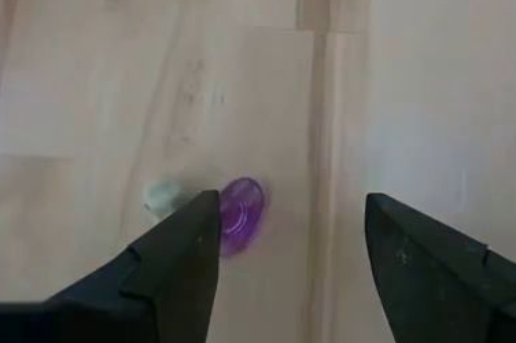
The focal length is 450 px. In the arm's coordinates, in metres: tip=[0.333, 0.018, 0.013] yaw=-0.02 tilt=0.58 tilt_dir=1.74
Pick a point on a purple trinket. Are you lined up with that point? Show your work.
Purple trinket: pixel (239, 213)
Where the gripper would land: (297, 215)
Offset right in the picture ≈ -0.017 m
Offset up in the picture ≈ 0.001 m
Picture right, in the arm's axes = (cos(yaw), sin(yaw)) = (cos(-0.02), sin(-0.02)) = (1.000, -0.020)
Picture up, in the arm's axes = (-sin(yaw), cos(yaw)) = (0.020, 1.000)
Move = offset right · picture right + offset up · picture up = -0.017 · (1.000, -0.020) + 0.001 · (0.020, 1.000) = (-0.017, 0.001) m
Target = tip + move = (0.333, 0.018) + (-0.017, 0.001) = (0.316, 0.019) m
Distance to move = √((-0.017)² + 0.001²) = 0.017 m
Lined up (within 0.02 m)? 0.017 < 0.02, so yes
